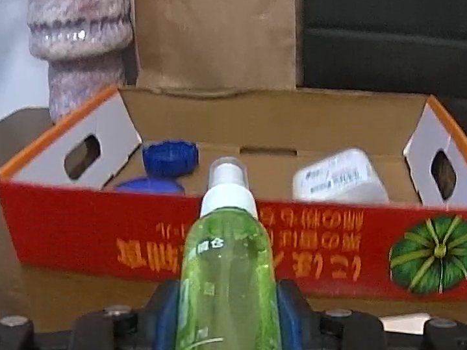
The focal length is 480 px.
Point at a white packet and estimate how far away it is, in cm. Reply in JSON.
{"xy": [341, 185], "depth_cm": 32.1}
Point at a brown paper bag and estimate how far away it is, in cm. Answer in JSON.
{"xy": [218, 0], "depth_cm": 53.0}
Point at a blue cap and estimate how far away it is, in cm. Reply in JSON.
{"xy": [169, 157], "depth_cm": 45.1}
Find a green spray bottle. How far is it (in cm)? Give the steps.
Location: (228, 305)
Edge pixels: (179, 290), (277, 290)
Size in the image = 277 - 179 = 98 px
Actual size ~ 2.7 cm
Depth = focal length * actual size / size in the image = 480 * 2.7 / 98 = 13.2 cm
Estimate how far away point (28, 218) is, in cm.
31.0
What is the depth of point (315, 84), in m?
0.50
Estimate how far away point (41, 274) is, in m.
0.33
